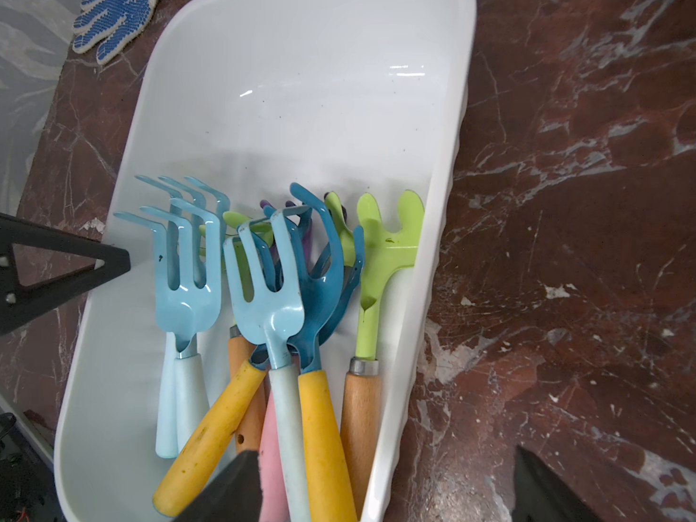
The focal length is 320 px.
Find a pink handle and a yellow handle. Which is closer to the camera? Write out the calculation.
Pink handle: at (274, 509), depth ≈ 20.6 cm
Yellow handle: at (334, 521), depth ≈ 16.4 cm
Depths: 16.4 < 20.6
Closer: yellow handle
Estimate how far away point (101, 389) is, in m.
0.244
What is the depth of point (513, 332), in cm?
18.7
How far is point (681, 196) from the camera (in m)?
0.164
